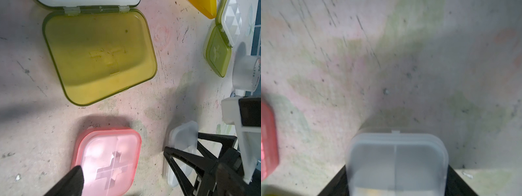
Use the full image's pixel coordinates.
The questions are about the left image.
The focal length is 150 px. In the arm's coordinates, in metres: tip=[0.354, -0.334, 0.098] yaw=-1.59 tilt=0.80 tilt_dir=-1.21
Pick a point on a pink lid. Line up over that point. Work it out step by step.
Pink lid: at (107, 163)
Going straight down, the gripper lands at: (100, 127)
Offset right in the picture ≈ 0.001 m
Offset up in the picture ≈ -0.034 m
Picture right, in the arm's axes = (cos(yaw), sin(yaw)) = (cos(-1.59), sin(-1.59)) = (-0.019, -1.000)
Picture up, in the arm's axes = (-sin(yaw), cos(yaw)) = (1.000, -0.019)
Move = offset right · picture right + offset up · picture up = 0.001 · (-0.019, -1.000) + (-0.034) · (1.000, -0.019) = (-0.034, 0.000) m
New position = tip + move = (0.354, -0.334) + (-0.034, 0.000) = (0.320, -0.334) m
Distance to move = √((-0.034)² + 0.000²) = 0.034 m
Lined up before moving (within 0.02 m)? 0.034 ≥ 0.02, so no
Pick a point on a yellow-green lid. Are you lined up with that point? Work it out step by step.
Yellow-green lid: at (98, 56)
Going straight down, the gripper lands at: (100, 127)
Offset right in the picture ≈ 0.006 m
Offset up in the picture ≈ 0.064 m
Picture right, in the arm's axes = (cos(yaw), sin(yaw)) = (cos(-1.59), sin(-1.59)) = (-0.019, -1.000)
Picture up, in the arm's axes = (-sin(yaw), cos(yaw)) = (1.000, -0.019)
Move = offset right · picture right + offset up · picture up = 0.006 · (-0.019, -1.000) + 0.064 · (1.000, -0.019) = (0.064, -0.007) m
New position = tip + move = (0.354, -0.334) + (0.064, -0.007) = (0.418, -0.341) m
Distance to move = √(0.064² + (-0.007)²) = 0.064 m
Lined up (within 0.02 m)? 0.064 ≥ 0.02, so no
